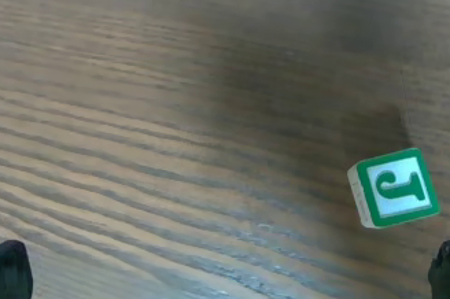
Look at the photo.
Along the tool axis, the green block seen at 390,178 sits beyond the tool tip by 0.09 meters.
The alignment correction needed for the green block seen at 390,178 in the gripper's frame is 0.07 meters to the right and 0.04 meters down.
